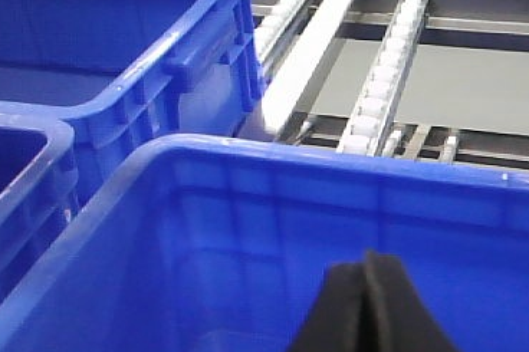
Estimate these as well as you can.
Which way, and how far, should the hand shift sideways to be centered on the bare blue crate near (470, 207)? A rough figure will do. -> 62 millimetres to the right.
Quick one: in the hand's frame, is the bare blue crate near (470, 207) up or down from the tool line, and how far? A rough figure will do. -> 113 millimetres down.
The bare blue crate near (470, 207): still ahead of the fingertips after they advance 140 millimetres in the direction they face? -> Yes.
